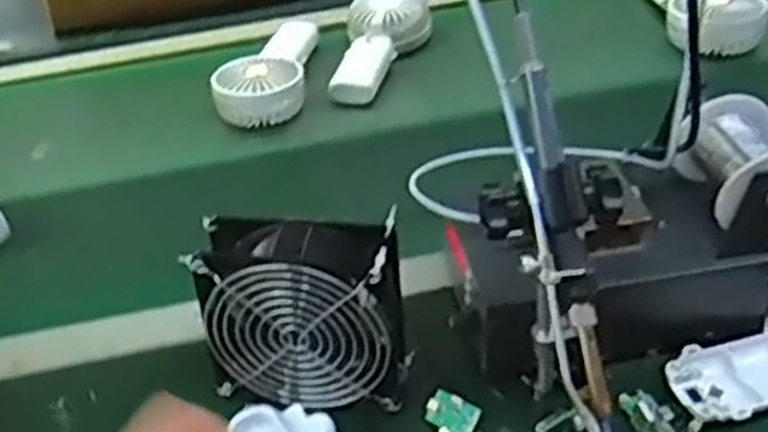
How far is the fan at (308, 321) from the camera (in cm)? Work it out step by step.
Opposite edges: (180, 261), (399, 261)
True span ≈ 13.5 cm
Apparent span = 399 - 180 = 219 px
Focal length ≈ 890 px
Depth = focal length * true span / apparent span = 890 * 13.5 / 219 = 54.9 cm
